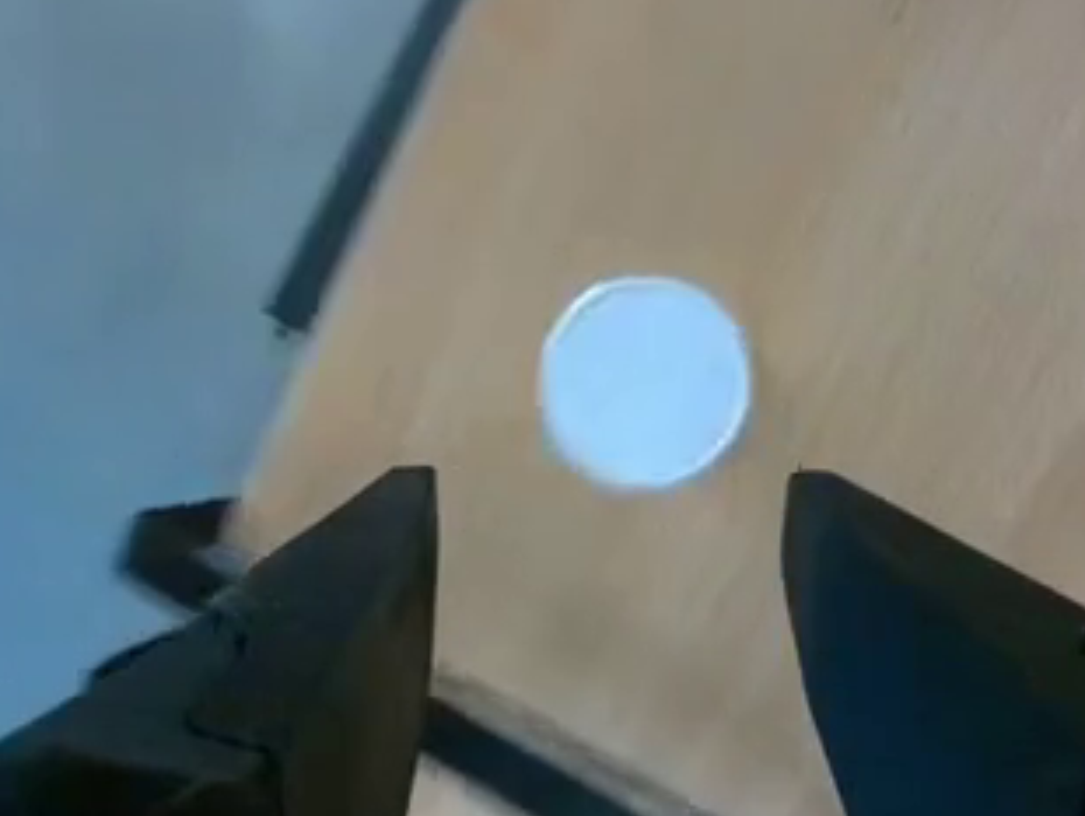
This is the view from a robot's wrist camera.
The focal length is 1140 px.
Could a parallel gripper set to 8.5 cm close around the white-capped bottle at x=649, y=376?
yes

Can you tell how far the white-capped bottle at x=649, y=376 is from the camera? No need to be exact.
approx. 20 cm

